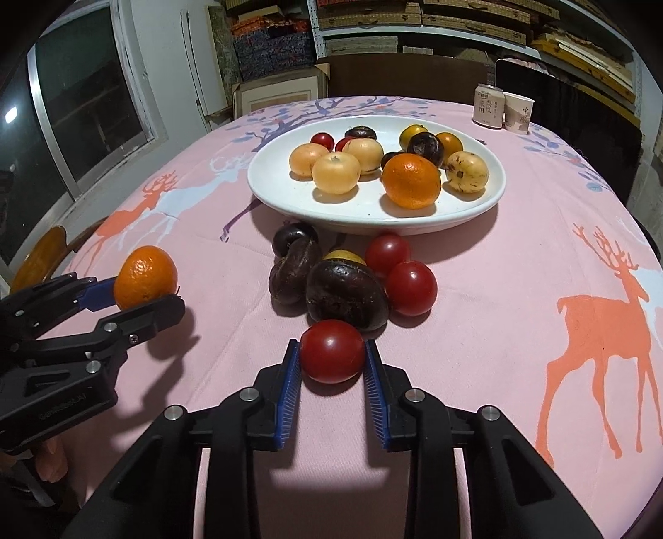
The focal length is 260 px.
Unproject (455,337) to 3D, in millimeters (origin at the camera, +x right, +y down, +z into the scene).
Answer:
(69, 31, 131)

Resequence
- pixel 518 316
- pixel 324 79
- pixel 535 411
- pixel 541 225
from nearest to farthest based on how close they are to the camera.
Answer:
pixel 535 411 → pixel 518 316 → pixel 541 225 → pixel 324 79

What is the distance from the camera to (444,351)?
127mm

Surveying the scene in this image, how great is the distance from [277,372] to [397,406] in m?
0.047

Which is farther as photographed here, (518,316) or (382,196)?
(382,196)

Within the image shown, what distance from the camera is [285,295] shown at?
144mm

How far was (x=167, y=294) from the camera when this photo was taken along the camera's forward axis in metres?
0.120

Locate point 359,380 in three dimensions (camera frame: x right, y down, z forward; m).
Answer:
(0.013, 0.050, 0.124)

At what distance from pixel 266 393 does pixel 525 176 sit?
35.8 centimetres

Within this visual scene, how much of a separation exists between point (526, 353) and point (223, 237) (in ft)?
0.822

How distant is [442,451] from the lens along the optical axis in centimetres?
5.1

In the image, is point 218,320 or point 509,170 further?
point 509,170

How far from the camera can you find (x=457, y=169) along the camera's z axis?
0.186m

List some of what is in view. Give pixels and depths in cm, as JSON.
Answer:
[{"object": "white plate", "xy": [373, 222], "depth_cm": 14.7}, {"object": "red tomato", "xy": [332, 350], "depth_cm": 10.9}]

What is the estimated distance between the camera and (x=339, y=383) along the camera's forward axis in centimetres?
12.5

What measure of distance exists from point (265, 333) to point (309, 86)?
1.434m

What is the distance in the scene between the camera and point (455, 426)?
6.6cm

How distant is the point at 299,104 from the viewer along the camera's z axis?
56.1 cm
